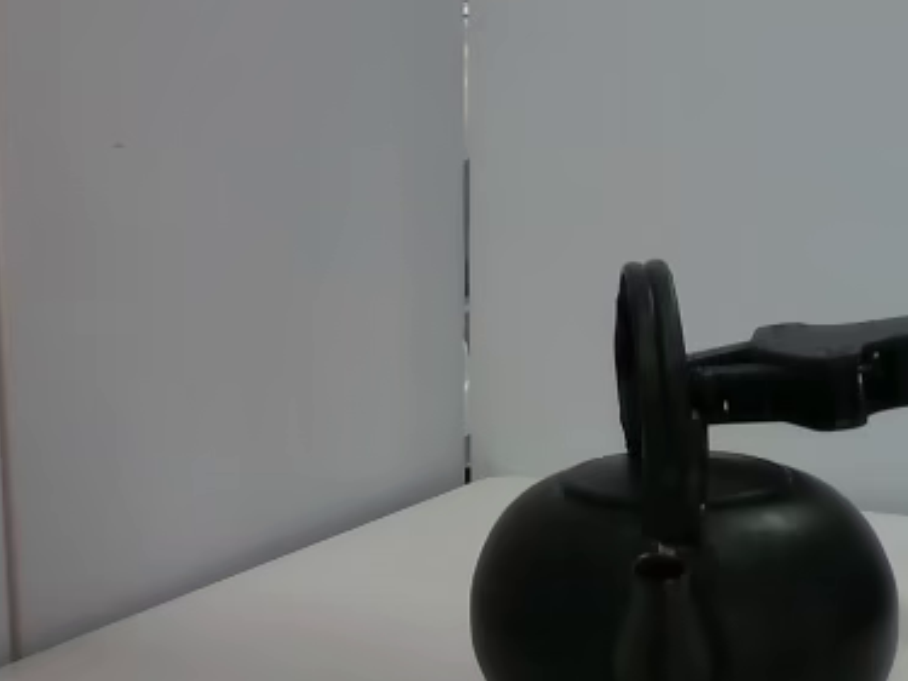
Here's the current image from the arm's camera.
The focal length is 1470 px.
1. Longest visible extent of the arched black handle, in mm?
Estimated 83 millimetres.
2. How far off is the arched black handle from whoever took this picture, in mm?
The camera is 420 millimetres from the arched black handle.
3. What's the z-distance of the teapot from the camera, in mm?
Looks like 419 millimetres.
